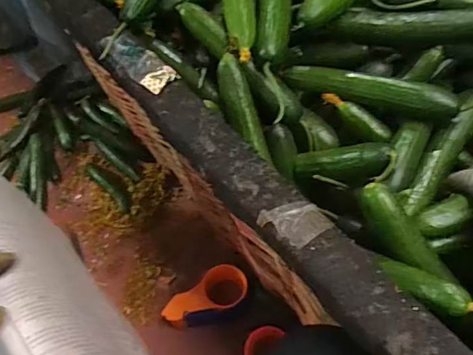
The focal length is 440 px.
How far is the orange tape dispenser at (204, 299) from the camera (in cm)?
79.3
